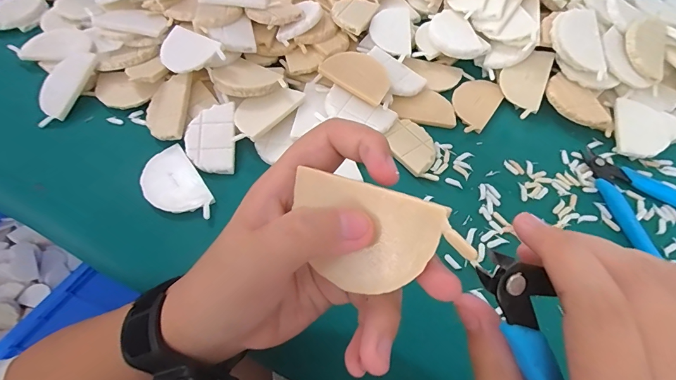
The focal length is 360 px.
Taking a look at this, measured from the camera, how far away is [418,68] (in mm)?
379

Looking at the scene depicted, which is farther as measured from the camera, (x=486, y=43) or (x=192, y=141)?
(x=486, y=43)

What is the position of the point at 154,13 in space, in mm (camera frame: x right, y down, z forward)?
(-190, -182, 376)

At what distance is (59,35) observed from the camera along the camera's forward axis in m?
0.38

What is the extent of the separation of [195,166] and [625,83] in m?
0.41

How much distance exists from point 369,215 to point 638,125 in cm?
34.4

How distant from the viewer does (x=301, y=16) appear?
0.36 metres

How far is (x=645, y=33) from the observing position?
365 mm

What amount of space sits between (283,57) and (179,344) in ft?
0.94

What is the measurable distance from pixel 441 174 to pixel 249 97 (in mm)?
188

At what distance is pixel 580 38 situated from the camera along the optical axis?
0.35 metres

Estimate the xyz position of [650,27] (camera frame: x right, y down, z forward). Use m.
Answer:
(0.316, -0.164, 0.368)

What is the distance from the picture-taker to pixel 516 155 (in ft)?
1.10

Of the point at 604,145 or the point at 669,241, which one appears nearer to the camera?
the point at 669,241

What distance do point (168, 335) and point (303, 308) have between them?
0.226ft

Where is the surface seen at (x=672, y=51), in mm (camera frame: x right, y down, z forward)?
(336, -139, 365)

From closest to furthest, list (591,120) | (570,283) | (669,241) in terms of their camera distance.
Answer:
(570,283), (669,241), (591,120)

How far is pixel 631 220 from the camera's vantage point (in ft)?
0.97

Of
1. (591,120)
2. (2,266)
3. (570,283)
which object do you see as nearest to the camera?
(570,283)

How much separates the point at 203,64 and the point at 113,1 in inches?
6.02

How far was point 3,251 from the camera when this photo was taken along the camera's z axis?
741mm

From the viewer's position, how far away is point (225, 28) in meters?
0.36
